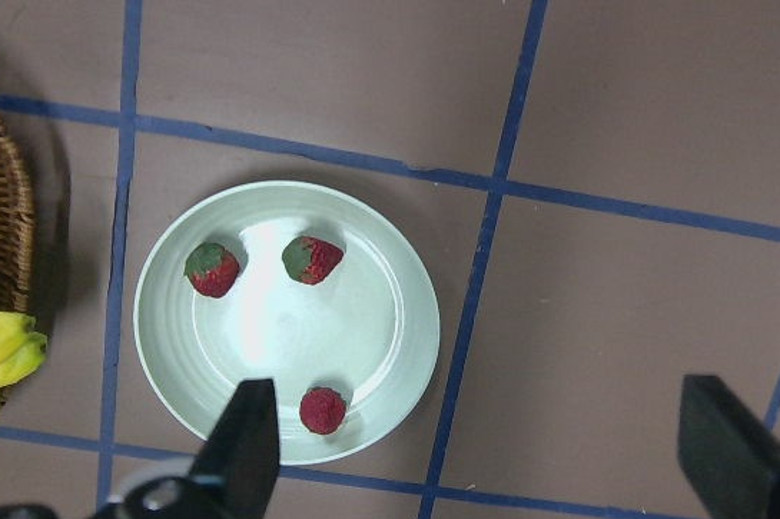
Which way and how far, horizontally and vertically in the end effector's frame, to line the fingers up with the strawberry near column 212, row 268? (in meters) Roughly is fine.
0.15 meters left, 0.04 meters down
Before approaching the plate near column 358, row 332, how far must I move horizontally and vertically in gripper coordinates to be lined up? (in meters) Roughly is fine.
0.07 meters left, 0.09 meters down
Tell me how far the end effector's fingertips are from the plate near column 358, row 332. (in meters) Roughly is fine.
0.30 meters
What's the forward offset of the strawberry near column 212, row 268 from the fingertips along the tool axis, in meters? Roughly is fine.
0.25 meters
